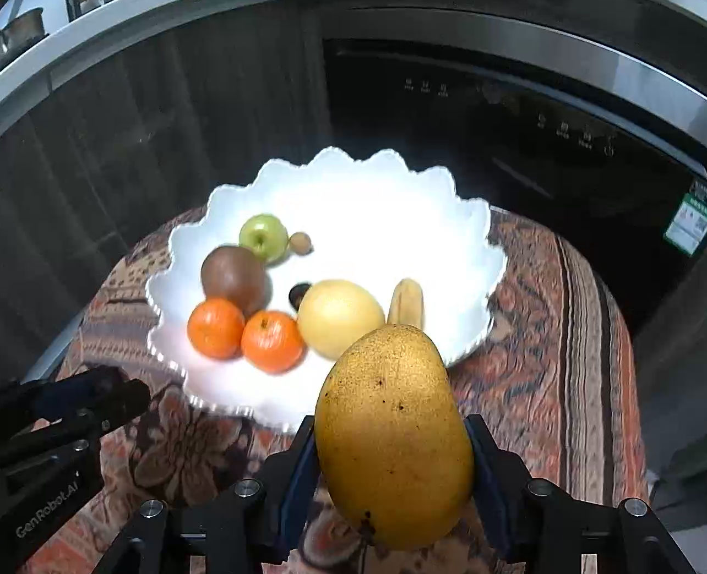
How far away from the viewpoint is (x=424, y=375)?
10.0cm

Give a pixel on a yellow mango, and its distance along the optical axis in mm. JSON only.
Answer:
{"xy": [393, 433], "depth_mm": 86}

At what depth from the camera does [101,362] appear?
278 millimetres

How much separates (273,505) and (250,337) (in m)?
0.18

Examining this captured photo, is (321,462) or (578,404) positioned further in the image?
(578,404)

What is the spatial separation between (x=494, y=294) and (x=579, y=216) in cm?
18.8

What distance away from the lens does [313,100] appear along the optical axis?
54.7cm

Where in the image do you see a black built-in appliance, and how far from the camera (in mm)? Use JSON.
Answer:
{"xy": [525, 136], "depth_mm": 336}

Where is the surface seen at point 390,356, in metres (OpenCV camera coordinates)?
(0.011, 0.022, 0.104)

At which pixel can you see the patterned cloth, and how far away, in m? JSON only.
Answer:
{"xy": [542, 373], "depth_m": 0.225}

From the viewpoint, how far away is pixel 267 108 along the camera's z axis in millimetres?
505

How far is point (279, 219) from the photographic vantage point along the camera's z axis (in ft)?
1.03

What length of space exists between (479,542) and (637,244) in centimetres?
36.1

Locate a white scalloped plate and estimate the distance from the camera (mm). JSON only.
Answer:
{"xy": [387, 202], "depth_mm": 327}

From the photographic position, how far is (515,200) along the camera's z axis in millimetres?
405

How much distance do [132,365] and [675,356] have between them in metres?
0.66

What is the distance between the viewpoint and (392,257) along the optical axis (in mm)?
309

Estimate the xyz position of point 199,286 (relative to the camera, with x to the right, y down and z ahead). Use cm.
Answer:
(-13.8, -0.4, 28.3)

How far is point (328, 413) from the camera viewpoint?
3.82 inches

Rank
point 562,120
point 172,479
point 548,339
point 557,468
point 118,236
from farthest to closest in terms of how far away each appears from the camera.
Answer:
point 118,236 > point 562,120 > point 548,339 > point 172,479 > point 557,468

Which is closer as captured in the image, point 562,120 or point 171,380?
point 171,380
